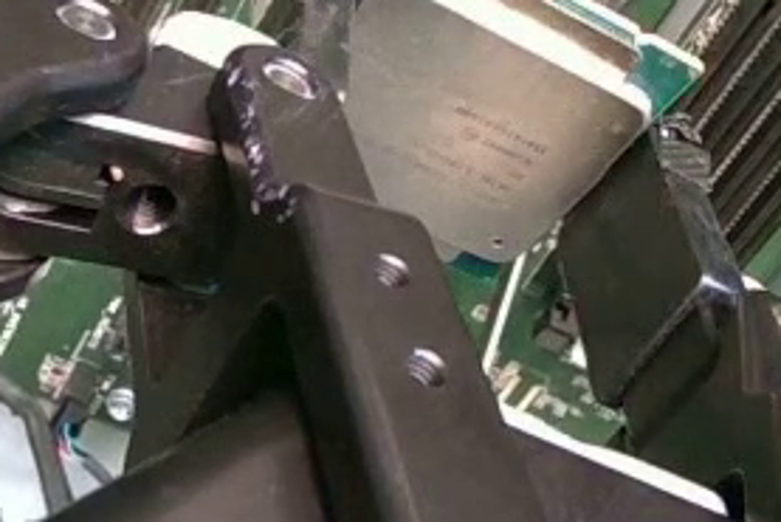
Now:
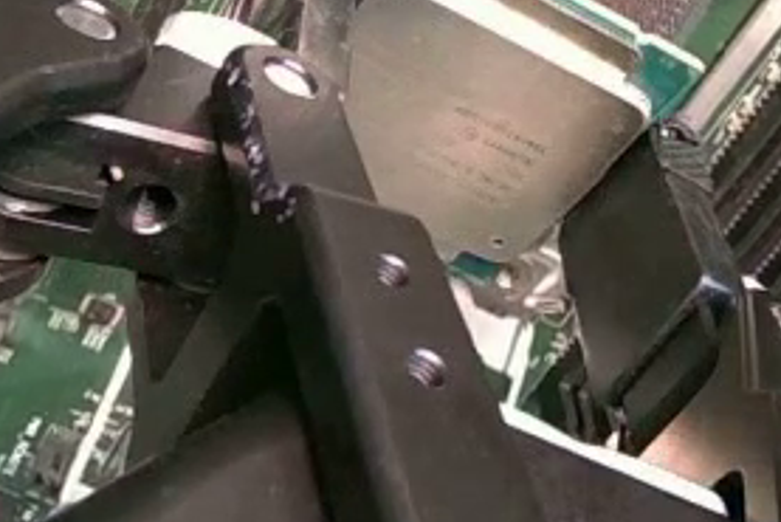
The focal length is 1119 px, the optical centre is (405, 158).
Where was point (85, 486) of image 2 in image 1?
hidden
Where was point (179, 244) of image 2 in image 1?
on the gripper
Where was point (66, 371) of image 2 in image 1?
hidden
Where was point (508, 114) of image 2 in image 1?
moved
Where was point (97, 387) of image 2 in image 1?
hidden
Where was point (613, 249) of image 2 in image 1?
on the gripper
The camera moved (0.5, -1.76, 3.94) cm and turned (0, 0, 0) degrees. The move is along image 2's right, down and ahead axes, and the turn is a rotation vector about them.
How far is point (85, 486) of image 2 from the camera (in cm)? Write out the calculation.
Match in image 1: hidden, so can't triangulate
Depth by eye ≈ 21.2 cm
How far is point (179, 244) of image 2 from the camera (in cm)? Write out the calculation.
Match in image 1: it moves with the camera, so can't triangulate
Depth by eye ≈ 10.9 cm
